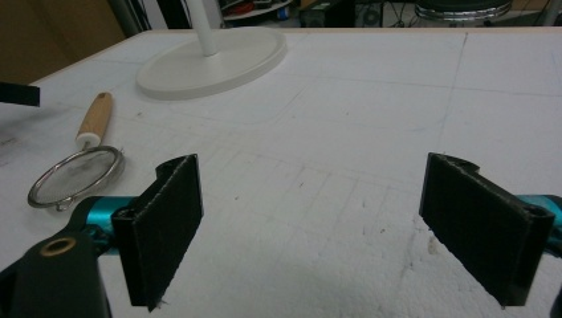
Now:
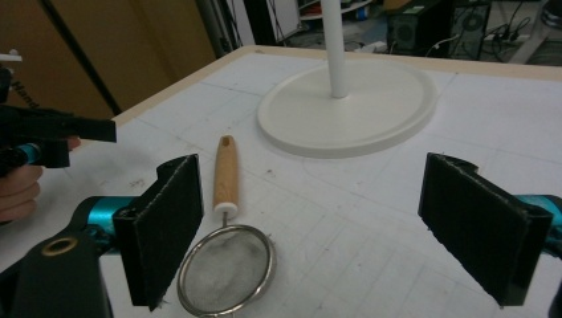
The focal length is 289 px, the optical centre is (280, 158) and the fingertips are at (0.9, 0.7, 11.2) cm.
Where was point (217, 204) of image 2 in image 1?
[80, 134]
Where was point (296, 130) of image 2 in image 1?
[166, 81]
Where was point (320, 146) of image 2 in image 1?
[182, 89]
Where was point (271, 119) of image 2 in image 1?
[148, 77]
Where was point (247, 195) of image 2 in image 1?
[114, 133]
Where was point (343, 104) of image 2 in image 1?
[212, 59]
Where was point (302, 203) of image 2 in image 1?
[160, 130]
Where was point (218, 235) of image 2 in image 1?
[76, 157]
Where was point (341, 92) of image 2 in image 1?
[209, 51]
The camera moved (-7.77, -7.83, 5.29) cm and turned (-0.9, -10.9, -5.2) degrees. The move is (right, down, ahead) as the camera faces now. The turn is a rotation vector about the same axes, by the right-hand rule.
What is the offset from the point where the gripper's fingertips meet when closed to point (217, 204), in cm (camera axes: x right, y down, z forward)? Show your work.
Match in image 1: (80, 134)
Lens distortion: small
With the camera's turn undone = (80, 134) rotated by (0.9, 10.9, 5.2) degrees = (155, 118)
Parallax in y = 118 - 204 = -86 px
Pixels from centre = 118 - 158 = -40 px
Depth = (focal length * move down - pixels from centre * move ahead) / parallax = (289 * (-7.83) - (-40) * 5.29) / (-86) = (-2262.87 - (-211.6)) / (-86) = -2051.27 / (-86) = 23.9 cm
Right of the camera = (x - centre x) * depth / focal length = (217 - 280) * 23.9 / 289 = -5.2 cm
Down from the camera = (y - centre y) * depth / focal length = (204 - 158) * 23.9 / 289 = 3.8 cm
From the fingertips = (right, down, depth) - fingertips = (-5.2, 3.8, 23.9) - (0.9, 0.7, 11.2) = (-6.1, 3.1, 12.7) cm
Is that point where the fingertips would close? no
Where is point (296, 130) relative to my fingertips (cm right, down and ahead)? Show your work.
Match in image 1: (166, 81)
Lens distortion: small
With the camera's turn undone = (166, 81) rotated by (0.9, 10.9, 5.2) degrees = (232, 73)
Parallax in x = 232 - 296 = -64 px
Pixels from centre = 232 - 280 = -48 px
Depth = (focal length * move right - pixels from centre * move ahead) / parallax = (289 * (-7.77) - (-48) * 5.29) / (-64) = (-2245.53 - (-253.92)) / (-64) = -1991.61 / (-64) = 31.1 cm
Right of the camera = (x - centre x) * depth / focal length = (296 - 280) * 31.1 / 289 = 1.7 cm
Down from the camera = (y - centre y) * depth / focal length = (130 - 158) * 31.1 / 289 = -3.0 cm
From the fingertips = (right, down, depth) - fingertips = (1.7, -3.0, 31.1) - (0.9, 0.7, 11.2) = (0.8, -3.7, 19.9) cm
Is that point where the fingertips would close? no
